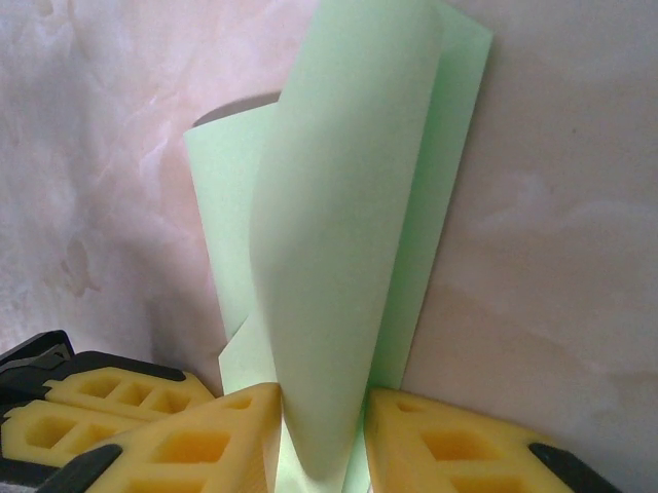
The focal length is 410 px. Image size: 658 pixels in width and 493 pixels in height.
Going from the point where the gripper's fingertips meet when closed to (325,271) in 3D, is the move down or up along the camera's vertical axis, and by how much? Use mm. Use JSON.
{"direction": "up", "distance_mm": 31}

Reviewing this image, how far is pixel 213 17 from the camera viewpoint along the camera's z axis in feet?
0.311

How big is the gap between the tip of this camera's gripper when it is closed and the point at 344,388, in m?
0.012

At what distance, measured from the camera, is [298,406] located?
0.292 feet

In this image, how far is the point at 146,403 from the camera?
12.1cm

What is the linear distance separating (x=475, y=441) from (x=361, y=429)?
3.0 centimetres

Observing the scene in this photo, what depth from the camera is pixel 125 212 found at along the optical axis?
0.146m

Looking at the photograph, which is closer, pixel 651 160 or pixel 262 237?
pixel 651 160

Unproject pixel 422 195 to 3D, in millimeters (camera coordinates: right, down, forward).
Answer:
(16, -10, 70)

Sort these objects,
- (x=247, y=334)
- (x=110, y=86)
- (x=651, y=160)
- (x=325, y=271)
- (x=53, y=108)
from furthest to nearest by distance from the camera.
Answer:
1. (x=53, y=108)
2. (x=110, y=86)
3. (x=247, y=334)
4. (x=325, y=271)
5. (x=651, y=160)

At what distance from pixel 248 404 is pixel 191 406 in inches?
2.11

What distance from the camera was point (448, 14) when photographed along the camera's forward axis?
0.061 metres

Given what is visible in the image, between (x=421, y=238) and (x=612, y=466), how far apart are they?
0.153 feet

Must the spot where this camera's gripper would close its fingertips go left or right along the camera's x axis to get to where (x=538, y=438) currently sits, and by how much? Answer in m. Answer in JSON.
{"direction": "right", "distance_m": 0.034}

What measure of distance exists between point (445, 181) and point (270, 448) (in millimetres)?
60

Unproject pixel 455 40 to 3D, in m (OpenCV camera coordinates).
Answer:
(0.019, -0.032, 0.061)

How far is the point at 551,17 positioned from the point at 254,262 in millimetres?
70

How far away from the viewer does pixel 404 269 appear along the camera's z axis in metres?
0.076

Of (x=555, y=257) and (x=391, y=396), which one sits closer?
(x=555, y=257)

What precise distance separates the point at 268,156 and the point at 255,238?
0.019m

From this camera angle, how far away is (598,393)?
0.061 meters

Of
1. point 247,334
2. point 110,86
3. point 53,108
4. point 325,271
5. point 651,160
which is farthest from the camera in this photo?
point 53,108

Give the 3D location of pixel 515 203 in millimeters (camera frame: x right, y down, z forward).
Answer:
(29, -7, 63)

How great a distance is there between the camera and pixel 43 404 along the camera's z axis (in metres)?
0.114

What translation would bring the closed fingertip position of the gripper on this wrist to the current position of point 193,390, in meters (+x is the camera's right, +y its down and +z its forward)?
(-0.044, 0.010, 0.037)

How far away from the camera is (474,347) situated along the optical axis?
73 mm
